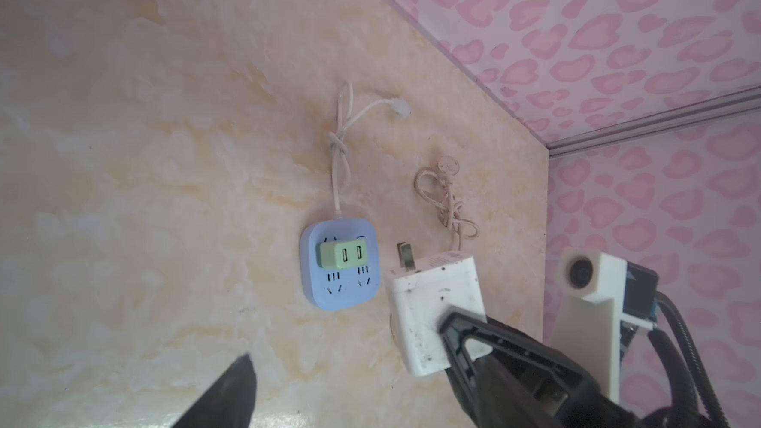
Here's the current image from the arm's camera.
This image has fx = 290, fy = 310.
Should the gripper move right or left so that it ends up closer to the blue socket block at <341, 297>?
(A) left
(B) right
(A)
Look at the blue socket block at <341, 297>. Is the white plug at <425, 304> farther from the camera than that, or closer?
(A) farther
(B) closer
(B)
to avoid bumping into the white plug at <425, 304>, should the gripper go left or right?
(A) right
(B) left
(B)
